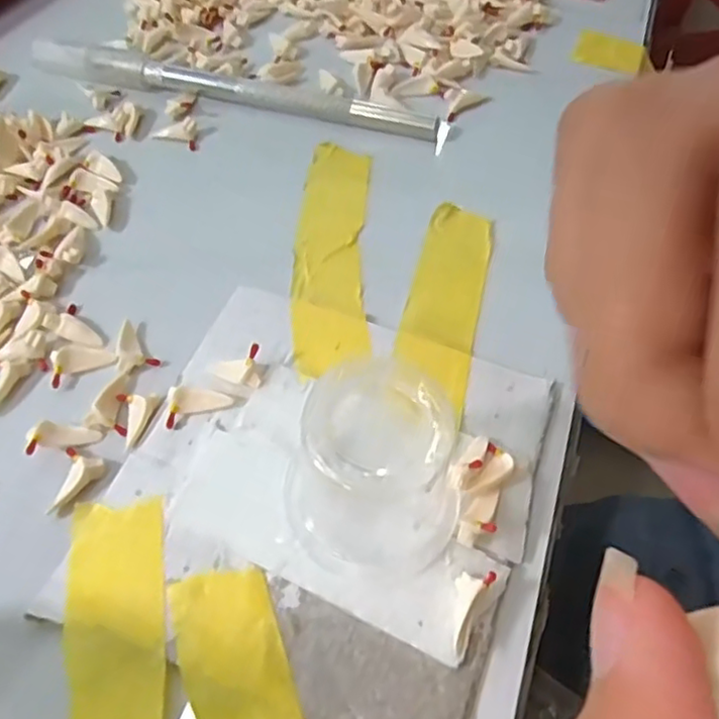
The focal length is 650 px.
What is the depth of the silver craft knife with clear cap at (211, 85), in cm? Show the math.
Edges: (33, 54), (441, 124)
True span ≈ 14.3 cm
Span in pixels = √((441 - 33)² + (124 - 54)²) = 414 px
Distance = focal length × true span / span in pixels = 650 × 14.3 / 414 = 22.5 cm
